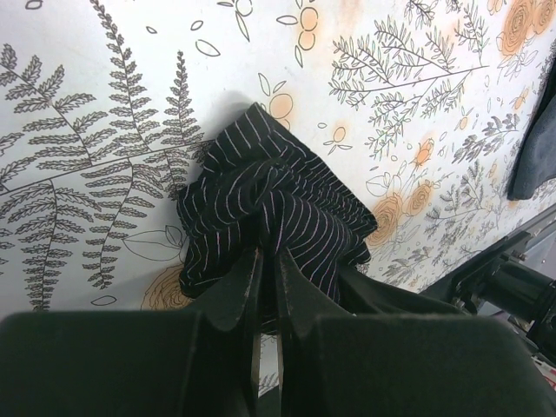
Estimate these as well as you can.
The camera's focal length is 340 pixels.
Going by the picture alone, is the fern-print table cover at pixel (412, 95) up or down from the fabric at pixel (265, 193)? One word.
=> up
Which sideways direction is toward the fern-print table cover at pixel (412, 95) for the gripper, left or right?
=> right
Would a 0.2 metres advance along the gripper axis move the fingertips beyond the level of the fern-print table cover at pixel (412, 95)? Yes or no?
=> Yes.
